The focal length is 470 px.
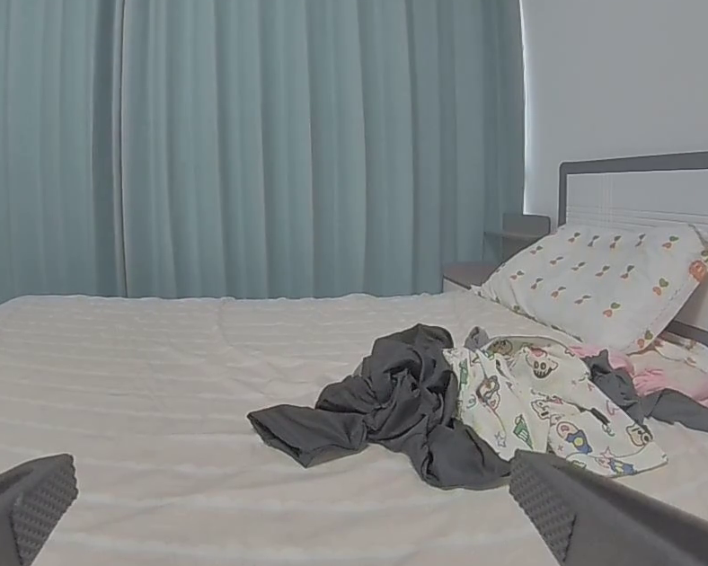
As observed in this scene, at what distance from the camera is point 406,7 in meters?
1.705

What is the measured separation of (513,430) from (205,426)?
0.446 meters

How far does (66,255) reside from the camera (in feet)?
5.390

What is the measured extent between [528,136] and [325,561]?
185.0 cm

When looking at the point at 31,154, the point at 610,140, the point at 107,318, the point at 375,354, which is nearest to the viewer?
the point at 375,354

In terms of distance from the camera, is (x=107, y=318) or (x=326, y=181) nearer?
(x=107, y=318)

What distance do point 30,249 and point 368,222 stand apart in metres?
1.395

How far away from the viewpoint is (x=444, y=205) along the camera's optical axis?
1938 millimetres

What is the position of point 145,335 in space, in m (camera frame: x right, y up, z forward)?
(-0.520, -0.141, 1.096)

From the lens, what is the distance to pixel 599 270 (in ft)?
3.867

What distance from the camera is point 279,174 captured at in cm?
173.9

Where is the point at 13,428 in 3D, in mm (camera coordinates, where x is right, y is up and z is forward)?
(-519, -243, 598)

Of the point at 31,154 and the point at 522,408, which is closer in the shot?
the point at 522,408

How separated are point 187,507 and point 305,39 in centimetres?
167.5

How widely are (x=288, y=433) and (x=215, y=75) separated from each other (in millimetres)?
1477

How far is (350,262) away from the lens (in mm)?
1853

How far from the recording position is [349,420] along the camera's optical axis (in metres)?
0.671

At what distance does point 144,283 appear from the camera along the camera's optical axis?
5.651 feet

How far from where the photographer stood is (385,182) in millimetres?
1822

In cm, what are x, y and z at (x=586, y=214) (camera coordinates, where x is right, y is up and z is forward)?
(78.1, 21.5, 148.3)

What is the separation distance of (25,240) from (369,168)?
1445 mm

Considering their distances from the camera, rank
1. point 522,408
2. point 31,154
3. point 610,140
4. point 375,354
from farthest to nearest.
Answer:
point 31,154 > point 610,140 > point 375,354 > point 522,408

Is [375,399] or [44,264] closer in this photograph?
[375,399]
